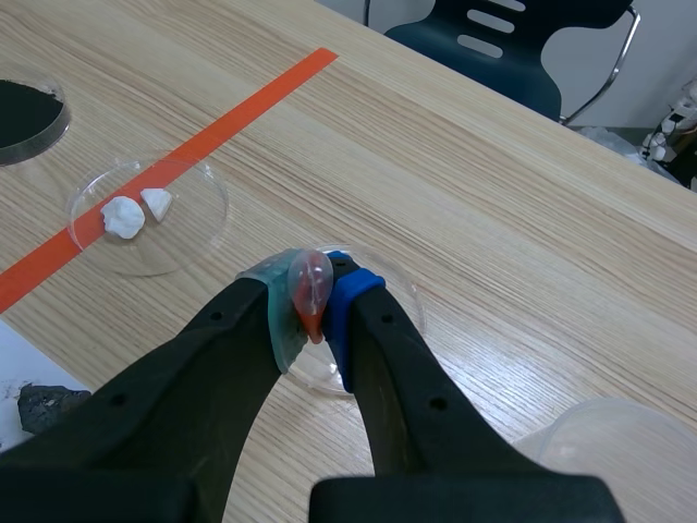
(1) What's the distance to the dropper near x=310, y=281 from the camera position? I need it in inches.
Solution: About 4.2 inches.
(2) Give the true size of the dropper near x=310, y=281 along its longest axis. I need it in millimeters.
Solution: About 24 millimeters.
